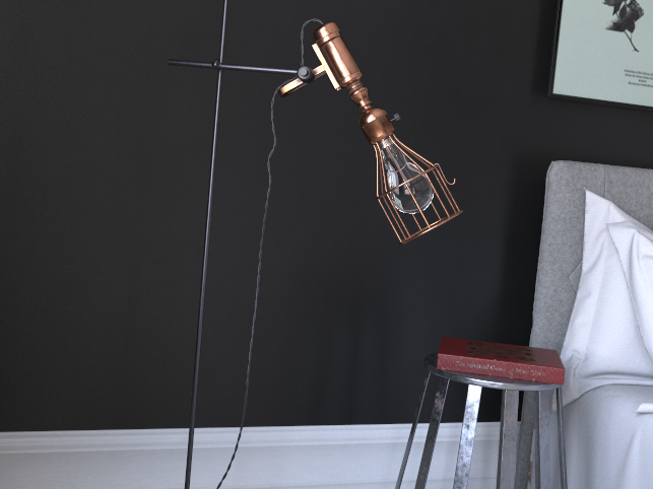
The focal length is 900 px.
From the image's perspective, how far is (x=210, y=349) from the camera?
9.51 ft

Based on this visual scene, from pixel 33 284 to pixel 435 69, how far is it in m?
1.48

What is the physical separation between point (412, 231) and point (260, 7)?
91 cm

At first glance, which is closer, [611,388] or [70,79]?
[70,79]

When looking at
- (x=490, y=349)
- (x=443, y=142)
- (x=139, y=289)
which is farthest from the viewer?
(x=443, y=142)

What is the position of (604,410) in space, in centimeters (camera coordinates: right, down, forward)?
(87, 52, 281)

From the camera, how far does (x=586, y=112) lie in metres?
3.29

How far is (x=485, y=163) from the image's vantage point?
125 inches

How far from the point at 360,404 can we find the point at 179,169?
3.34 ft

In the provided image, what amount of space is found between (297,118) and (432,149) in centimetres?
50

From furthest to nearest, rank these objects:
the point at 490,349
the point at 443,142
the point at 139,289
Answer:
the point at 443,142, the point at 139,289, the point at 490,349

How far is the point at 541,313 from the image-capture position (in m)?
3.15

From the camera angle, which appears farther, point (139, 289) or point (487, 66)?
point (487, 66)

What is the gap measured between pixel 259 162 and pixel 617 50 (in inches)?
54.8

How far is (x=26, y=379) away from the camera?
271cm

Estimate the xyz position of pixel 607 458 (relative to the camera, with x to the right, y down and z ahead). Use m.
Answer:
(0.87, 0.66, 2.77)

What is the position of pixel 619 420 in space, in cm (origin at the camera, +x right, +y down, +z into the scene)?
(89, 54, 274)

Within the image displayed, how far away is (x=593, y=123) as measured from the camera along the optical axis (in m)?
3.30

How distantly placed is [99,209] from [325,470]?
116 cm

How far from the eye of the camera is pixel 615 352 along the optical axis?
294 centimetres

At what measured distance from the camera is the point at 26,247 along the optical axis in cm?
267

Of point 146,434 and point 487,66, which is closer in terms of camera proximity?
point 146,434

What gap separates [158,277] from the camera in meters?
2.82
